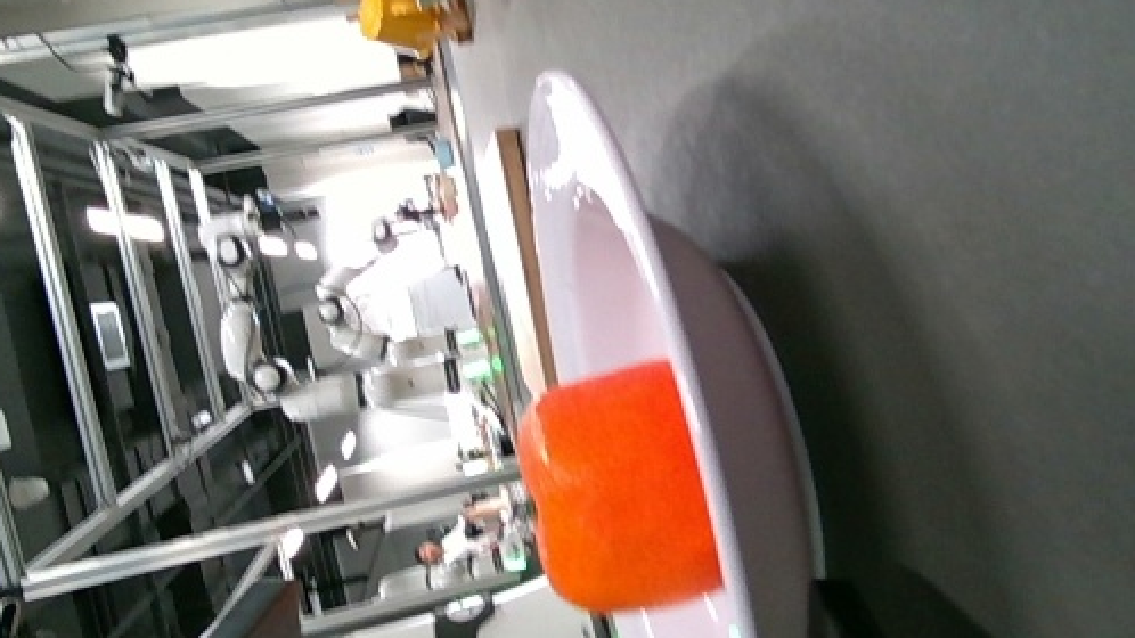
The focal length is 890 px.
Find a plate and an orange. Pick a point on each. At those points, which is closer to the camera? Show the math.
Plate: at (739, 436), depth ≈ 14.2 cm
Orange: at (618, 484), depth ≈ 21.0 cm
Comparison: 14.2 < 21.0
Answer: plate
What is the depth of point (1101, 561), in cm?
10.4
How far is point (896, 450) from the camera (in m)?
0.151
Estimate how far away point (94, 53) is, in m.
1.992
